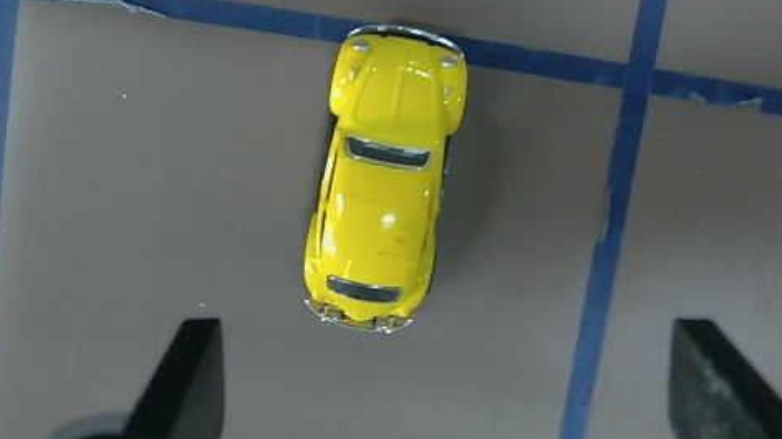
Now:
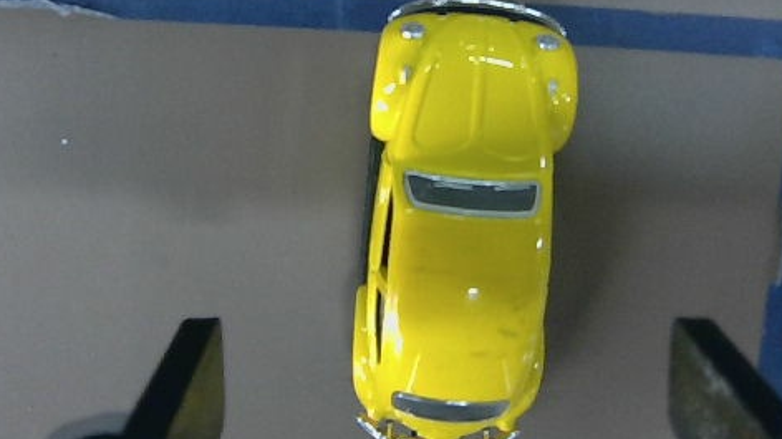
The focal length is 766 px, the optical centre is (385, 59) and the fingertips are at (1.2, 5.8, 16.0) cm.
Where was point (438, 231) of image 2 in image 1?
[364, 174]
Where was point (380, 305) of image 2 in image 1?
[324, 220]
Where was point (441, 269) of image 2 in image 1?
[363, 197]
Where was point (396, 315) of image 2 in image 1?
[332, 224]
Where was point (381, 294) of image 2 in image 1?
[325, 212]
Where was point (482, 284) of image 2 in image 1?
[390, 210]
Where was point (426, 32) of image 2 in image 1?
[369, 47]
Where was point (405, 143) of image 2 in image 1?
[349, 117]
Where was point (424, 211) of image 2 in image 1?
[357, 161]
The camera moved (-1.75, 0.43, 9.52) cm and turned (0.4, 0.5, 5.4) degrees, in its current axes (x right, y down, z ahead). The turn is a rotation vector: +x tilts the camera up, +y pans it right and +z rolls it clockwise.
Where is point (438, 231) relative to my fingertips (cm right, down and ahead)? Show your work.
In image 1: (364, 174)
Lens distortion: small
Without the rotation = (364, 174) rotated by (-0.4, -0.5, -5.4) degrees = (368, 181)
Disparity in x = 368 - 438 = -70 px
Pixels from centre = 368 - 385 = -17 px
Depth = (focal length * move right - pixels from centre * move ahead) / disparity = (766 * (-1.75) - (-17) * 9.52) / (-70) = (-1340.5 - (-161.84)) / (-70) = -1178.66 / (-70) = 16.8 cm
Right of the camera = (x - centre x) * depth / focal length = (438 - 385) * 16.8 / 766 = 1.2 cm
Down from the camera = (y - centre y) * depth / focal length = (231 - 59) * 16.8 / 766 = 3.8 cm
Offset = (right, down, depth) - fingertips = (1.2, 3.8, 16.8) - (1.2, 5.8, 16.0) = (0.0, -2.0, 0.8) cm
Between the fingers? no
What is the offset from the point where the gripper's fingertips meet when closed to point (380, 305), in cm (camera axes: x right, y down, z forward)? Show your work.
In image 1: (324, 220)
Lens distortion: small
Without the rotation = (324, 220) rotated by (-0.4, -0.5, -5.4) degrees = (333, 231)
Disparity in y = 231 - 305 = -74 px
Pixels from centre = 231 - 59 = 172 px
Depth = (focal length * move down - pixels from centre * move ahead) / disparity = (766 * 0.43 - 172 * 9.52) / (-74) = (329.38 - 1637.44) / (-74) = -1308.06 / (-74) = 17.7 cm
Right of the camera = (x - centre x) * depth / focal length = (380 - 385) * 17.7 / 766 = -0.1 cm
Down from the camera = (y - centre y) * depth / focal length = (305 - 59) * 17.7 / 766 = 5.7 cm
Offset = (right, down, depth) - fingertips = (-0.1, 5.7, 17.7) - (1.2, 5.8, 16.0) = (-1.3, -0.1, 1.7) cm
Between the fingers? no
